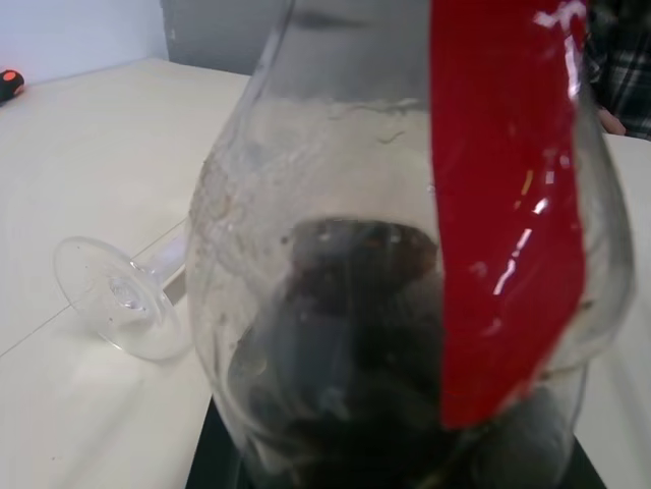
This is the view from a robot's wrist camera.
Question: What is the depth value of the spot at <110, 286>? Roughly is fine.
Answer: 19cm

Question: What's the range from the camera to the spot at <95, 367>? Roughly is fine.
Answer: 19cm

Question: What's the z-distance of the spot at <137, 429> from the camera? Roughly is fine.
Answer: 16cm

